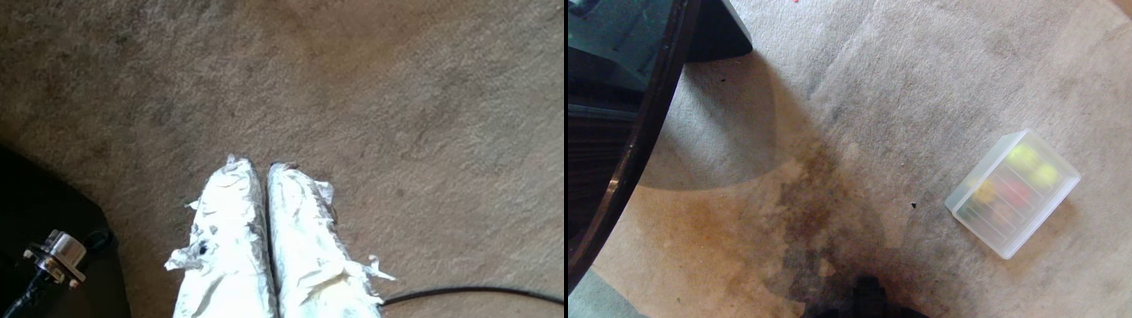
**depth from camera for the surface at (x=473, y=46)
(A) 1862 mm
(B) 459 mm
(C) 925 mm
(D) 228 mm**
(B)

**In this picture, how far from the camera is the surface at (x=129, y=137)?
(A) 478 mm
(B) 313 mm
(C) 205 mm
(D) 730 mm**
(A)

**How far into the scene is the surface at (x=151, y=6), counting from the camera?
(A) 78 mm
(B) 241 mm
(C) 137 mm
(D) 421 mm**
(D)

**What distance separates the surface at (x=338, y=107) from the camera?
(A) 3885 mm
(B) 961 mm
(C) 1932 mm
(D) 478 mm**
(D)

